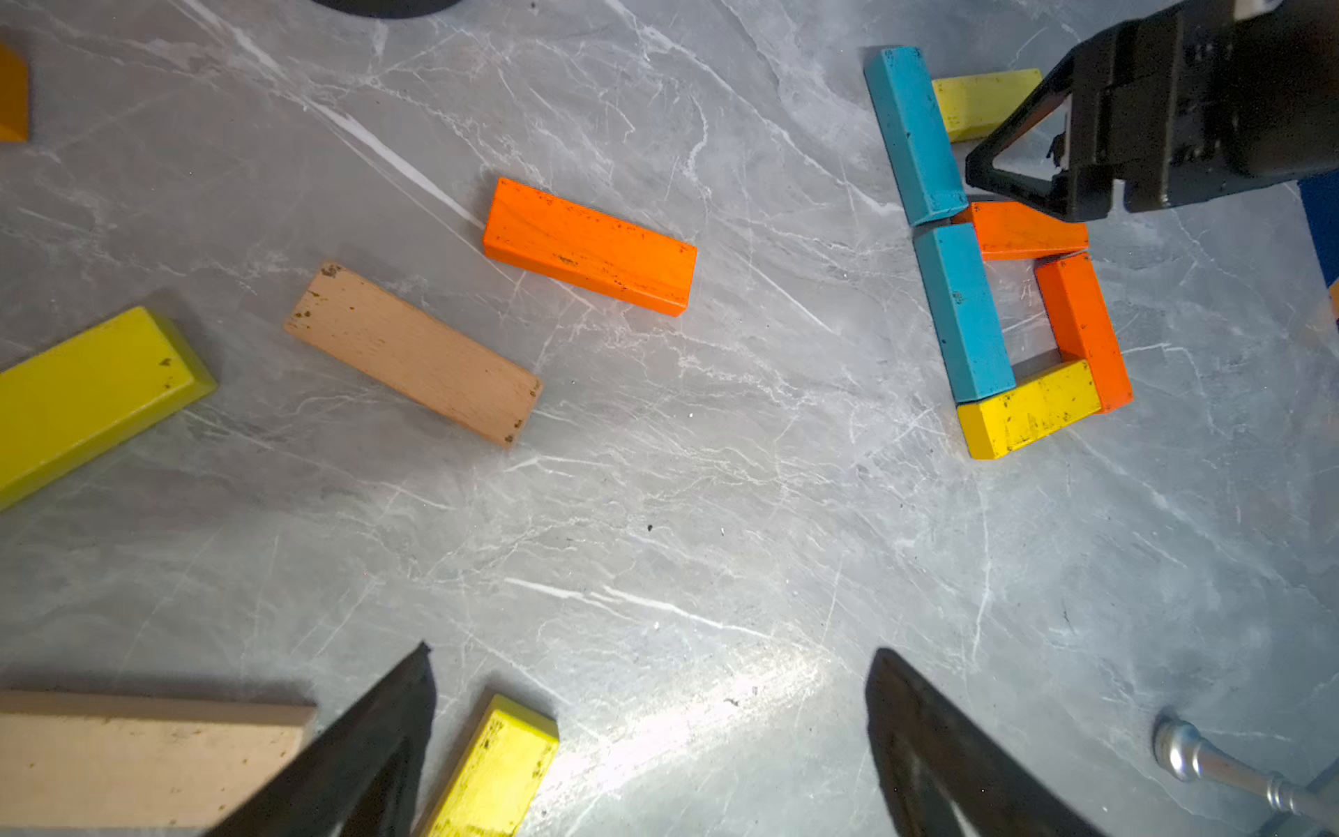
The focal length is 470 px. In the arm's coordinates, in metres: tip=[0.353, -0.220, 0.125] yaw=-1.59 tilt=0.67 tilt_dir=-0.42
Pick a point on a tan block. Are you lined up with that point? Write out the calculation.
Tan block: at (146, 754)
Going straight down, the gripper lands at: (581, 577)
Offset right in the image: about -0.136 m
Offset up in the image: about -0.042 m
Image right, in the arm's axes = (cos(yaw), sin(yaw)) = (cos(-1.59), sin(-1.59)) = (-0.019, -1.000)
Image up, in the arm's axes = (-sin(yaw), cos(yaw)) = (1.000, -0.019)
Move = offset right * image right + offset up * image up = -0.136 * (-0.019, -1.000) + (-0.042) * (1.000, -0.019) = (-0.039, 0.137) m
Target = tip + move = (0.353, -0.220) + (-0.039, 0.137) = (0.314, -0.083) m
Length of the move = sqrt((-0.039)^2 + 0.137^2) = 0.142 m
Lined up (within 0.02 m)? 0.142 >= 0.02, so no
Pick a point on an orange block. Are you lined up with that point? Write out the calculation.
Orange block: at (592, 247)
Going straight down, the gripper lands at: (581, 577)
Offset right in the image: about 0.001 m
Offset up in the image: about 0.128 m
Image right, in the arm's axes = (cos(yaw), sin(yaw)) = (cos(-1.59), sin(-1.59)) = (-0.019, -1.000)
Image up, in the arm's axes = (-sin(yaw), cos(yaw)) = (1.000, -0.019)
Move = offset right * image right + offset up * image up = 0.001 * (-0.019, -1.000) + 0.128 * (1.000, -0.019) = (0.128, -0.003) m
Target = tip + move = (0.353, -0.220) + (0.128, -0.003) = (0.481, -0.223) m
Length of the move = sqrt(0.128^2 + (-0.003)^2) = 0.128 m
Lined up (within 0.02 m)? 0.128 >= 0.02, so no
